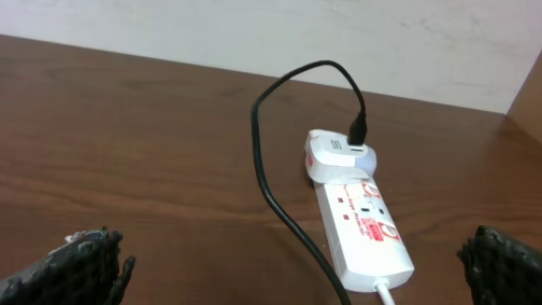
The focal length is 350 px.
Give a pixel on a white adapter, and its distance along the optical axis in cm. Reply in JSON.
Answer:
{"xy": [334, 153], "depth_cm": 34.9}

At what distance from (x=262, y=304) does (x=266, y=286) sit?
0.016 metres

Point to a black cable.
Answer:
(261, 180)

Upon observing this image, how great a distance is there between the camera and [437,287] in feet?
0.969

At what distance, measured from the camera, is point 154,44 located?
0.572m

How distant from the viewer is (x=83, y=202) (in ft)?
1.020

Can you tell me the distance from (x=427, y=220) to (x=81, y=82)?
473 mm

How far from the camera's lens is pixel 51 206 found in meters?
0.303

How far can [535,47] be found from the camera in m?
0.594

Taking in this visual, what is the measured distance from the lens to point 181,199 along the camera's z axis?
1.086 feet

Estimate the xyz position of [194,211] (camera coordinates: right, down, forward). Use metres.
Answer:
(-0.069, 0.053, 0.321)

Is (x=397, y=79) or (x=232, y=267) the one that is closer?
(x=232, y=267)

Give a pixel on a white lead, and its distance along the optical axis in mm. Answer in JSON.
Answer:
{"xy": [388, 304], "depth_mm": 249}

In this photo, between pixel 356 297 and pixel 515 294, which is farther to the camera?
pixel 356 297

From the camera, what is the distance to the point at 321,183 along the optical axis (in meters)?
0.357

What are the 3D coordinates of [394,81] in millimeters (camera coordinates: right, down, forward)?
(226, -130, 625)

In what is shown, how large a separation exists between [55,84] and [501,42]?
711 mm

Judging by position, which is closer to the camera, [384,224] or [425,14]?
[384,224]

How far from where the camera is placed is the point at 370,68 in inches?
23.97

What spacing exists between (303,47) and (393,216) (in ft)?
1.105
